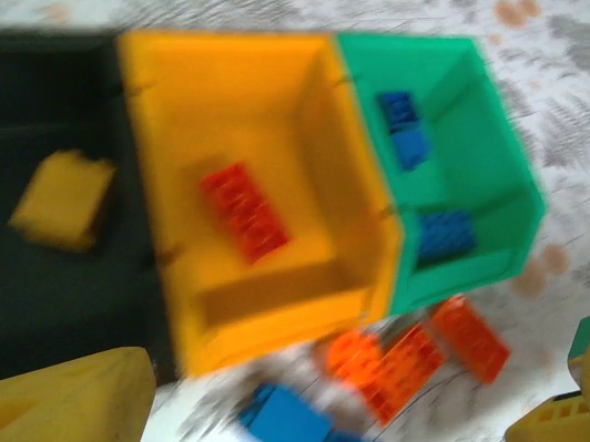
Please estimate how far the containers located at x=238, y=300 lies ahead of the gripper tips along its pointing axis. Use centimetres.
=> Around 14.8 cm to go.
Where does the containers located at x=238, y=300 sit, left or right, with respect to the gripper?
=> I'd say left.
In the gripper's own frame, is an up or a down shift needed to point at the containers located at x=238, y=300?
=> Shift down.
